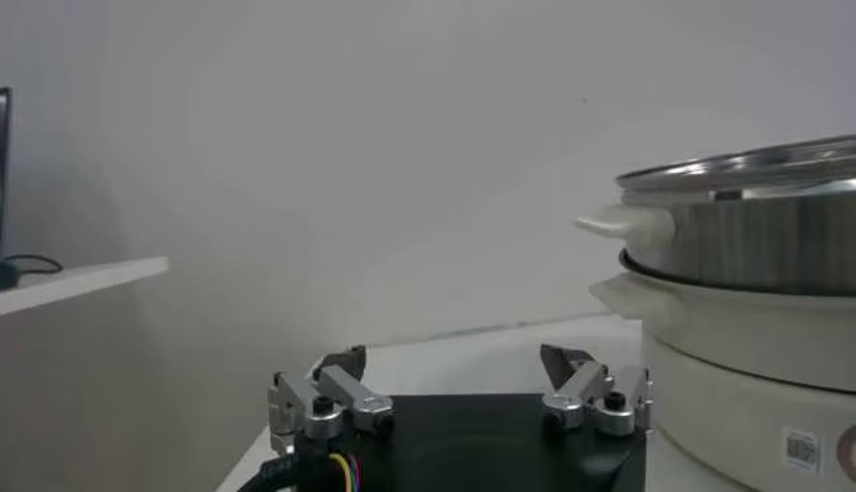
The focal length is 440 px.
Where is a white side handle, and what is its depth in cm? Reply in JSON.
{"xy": [644, 226], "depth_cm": 30.1}
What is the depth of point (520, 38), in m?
0.623
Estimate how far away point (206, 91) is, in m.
0.652
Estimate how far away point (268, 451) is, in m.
0.449
